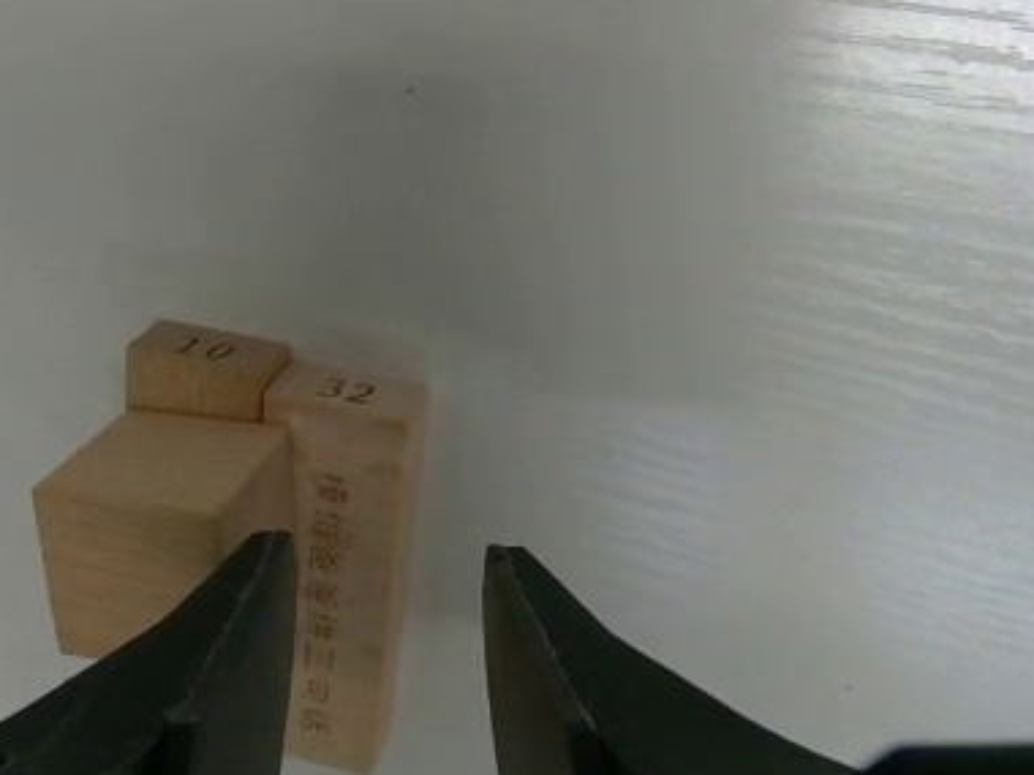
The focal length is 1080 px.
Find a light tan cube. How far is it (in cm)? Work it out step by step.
Location: (142, 515)
Edges: (48, 583), (268, 427)
Apparent size = √((268 - 48)² + (583 - 427)²) = 270 px
Physical size ≈ 4.1 cm
Distance from the camera = focal length × physical size / apparent size = 1080 × 4.1 / 270 = 16.4 cm
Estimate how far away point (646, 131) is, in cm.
15.5
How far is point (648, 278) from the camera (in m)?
0.164
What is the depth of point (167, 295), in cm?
18.6
